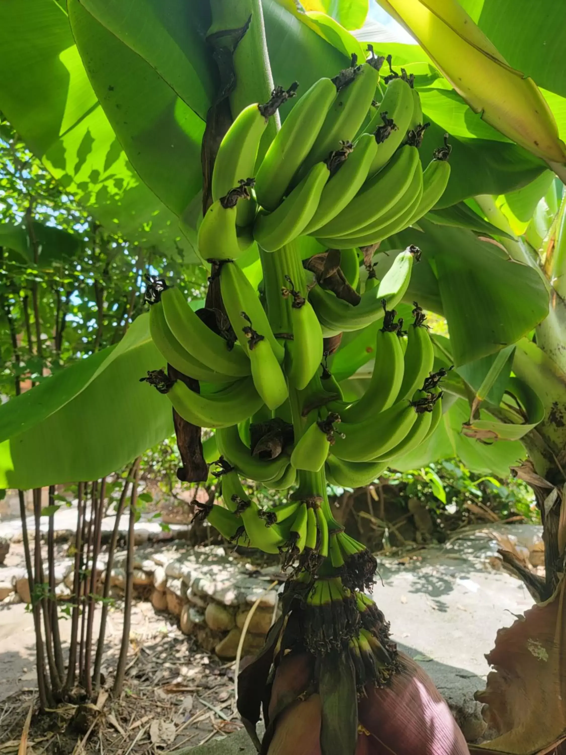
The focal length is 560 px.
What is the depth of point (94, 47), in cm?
78.0
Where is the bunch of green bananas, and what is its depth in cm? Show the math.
Pixel: (293, 316)
Edge pixels: (284, 561), (352, 58)
Apparent size = √((352 − 284)² + (561 − 58)²) = 508 px
Real size ≈ 58.1 cm
Depth = focal length × real size ÷ apparent size = 560 × 58.1 ÷ 508 = 64.0 cm
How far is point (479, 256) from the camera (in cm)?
94.8
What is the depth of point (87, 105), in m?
1.052
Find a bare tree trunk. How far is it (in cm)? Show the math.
Pixel: (128, 590)
Edge pixels: (117, 694), (137, 459)
Apparent size = √((137 − 117)² + (694 − 459)²) = 236 px
Real size ≈ 81.7 cm
Depth = focal length × real size ÷ apparent size = 560 × 81.7 ÷ 236 = 193.9 cm
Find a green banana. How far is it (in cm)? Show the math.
Pixel: (292, 143)
Edge pixels: (260, 204), (328, 78)
Apparent size = √((328 − 260)² + (204 − 78)²) = 143 px
Real size ≈ 14.7 cm
Depth = focal length × real size ÷ apparent size = 560 × 14.7 ÷ 143 = 57.6 cm
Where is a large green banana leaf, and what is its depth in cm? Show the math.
Pixel: (473, 289)
Edge pixels: (401, 233), (527, 331)
Apparent size = √((527 − 401)² + (331 − 233)²) = 160 px
Real size ≈ 26.6 cm
Depth = focal length × real size ÷ apparent size = 560 × 26.6 ÷ 160 = 93.1 cm
